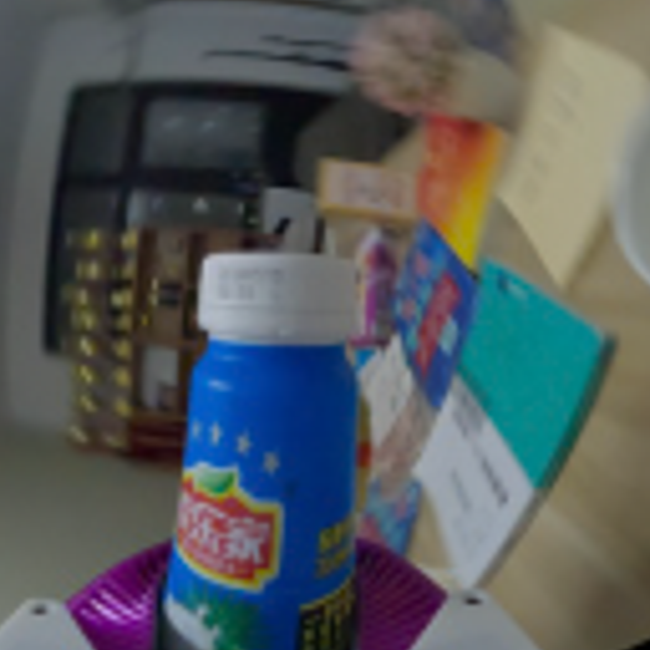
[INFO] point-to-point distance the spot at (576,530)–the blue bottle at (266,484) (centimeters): 28.9
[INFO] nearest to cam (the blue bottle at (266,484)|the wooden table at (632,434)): blue bottle
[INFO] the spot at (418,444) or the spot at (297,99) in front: spot at (418,444)
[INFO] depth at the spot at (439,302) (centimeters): 53.8
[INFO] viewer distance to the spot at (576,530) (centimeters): 25.9
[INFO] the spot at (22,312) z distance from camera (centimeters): 302.8
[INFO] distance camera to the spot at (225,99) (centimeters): 315.3
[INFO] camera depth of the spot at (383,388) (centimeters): 70.1
